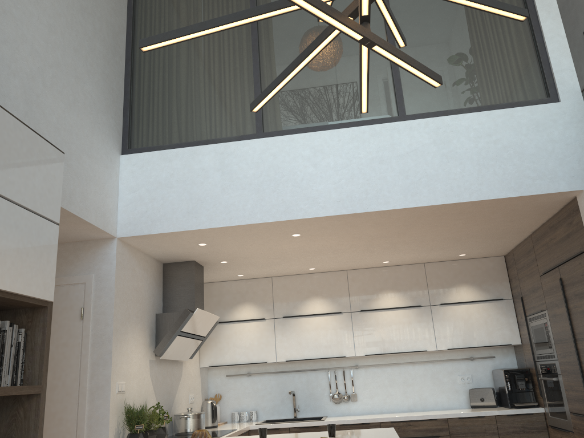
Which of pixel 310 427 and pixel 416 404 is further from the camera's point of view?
pixel 416 404

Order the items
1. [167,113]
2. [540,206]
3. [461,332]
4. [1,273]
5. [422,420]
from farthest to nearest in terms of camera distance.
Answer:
[461,332] > [422,420] > [167,113] > [540,206] > [1,273]

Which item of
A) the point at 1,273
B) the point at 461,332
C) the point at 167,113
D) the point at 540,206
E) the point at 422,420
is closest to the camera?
the point at 1,273

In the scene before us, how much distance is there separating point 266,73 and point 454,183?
1.78 metres

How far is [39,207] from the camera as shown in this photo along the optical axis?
240cm

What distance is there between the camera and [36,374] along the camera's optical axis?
7.63 feet

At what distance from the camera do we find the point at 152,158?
409 centimetres

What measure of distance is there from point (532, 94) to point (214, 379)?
4.41 metres

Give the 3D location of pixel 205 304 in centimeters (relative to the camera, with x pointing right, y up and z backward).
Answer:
(-99, -98, -581)

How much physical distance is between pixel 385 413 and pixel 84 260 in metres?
3.48

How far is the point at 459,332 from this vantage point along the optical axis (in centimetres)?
536

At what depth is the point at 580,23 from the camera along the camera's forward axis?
6.10 m

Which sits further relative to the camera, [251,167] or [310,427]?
[310,427]

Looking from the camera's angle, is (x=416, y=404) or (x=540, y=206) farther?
(x=416, y=404)

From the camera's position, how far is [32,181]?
7.76ft

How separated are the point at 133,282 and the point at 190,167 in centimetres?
106

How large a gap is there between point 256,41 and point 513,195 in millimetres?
2417

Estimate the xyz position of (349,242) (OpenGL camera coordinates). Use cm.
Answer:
(52, -21, -455)

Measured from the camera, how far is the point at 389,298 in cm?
556

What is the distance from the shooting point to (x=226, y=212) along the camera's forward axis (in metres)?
3.87

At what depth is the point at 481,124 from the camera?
380cm

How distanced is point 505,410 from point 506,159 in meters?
2.58

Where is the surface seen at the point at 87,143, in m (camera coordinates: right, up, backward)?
(-1.46, 0.54, -3.62)
